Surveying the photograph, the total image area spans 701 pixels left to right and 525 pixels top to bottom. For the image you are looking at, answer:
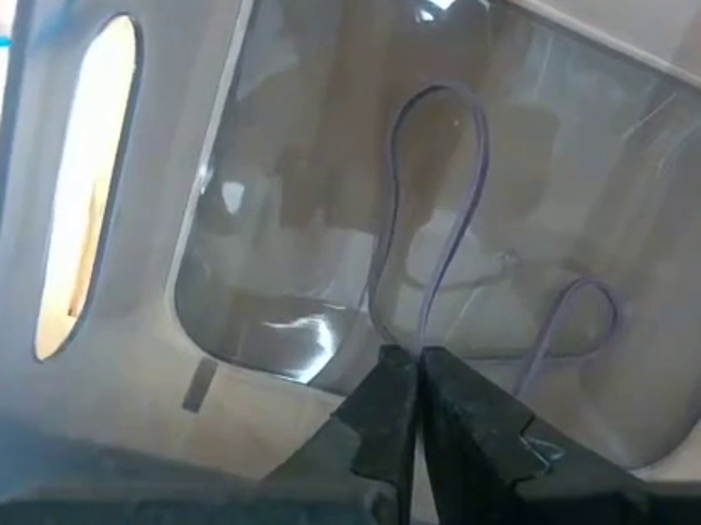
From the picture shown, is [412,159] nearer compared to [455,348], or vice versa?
[412,159]

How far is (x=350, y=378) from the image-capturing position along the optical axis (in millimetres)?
175

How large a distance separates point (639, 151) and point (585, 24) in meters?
0.04

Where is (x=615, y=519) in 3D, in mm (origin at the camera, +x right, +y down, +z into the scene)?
(18, 18, 36)

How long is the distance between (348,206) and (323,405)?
0.223 feet

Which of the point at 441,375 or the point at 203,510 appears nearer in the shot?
the point at 203,510

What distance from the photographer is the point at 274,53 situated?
13.7cm

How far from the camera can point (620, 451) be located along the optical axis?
190mm

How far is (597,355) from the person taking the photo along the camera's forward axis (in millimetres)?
174

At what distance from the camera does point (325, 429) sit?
0.07 m

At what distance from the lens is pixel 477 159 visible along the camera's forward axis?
5.85 inches

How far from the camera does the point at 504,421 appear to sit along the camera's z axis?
72 millimetres

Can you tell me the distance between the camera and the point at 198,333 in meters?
0.17

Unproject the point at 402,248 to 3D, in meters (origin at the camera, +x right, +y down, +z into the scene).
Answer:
(0.015, -0.004, 0.158)

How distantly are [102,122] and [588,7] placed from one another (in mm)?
126

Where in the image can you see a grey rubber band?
[436, 201]

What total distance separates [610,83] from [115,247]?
0.14 m

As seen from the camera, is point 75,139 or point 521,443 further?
point 75,139
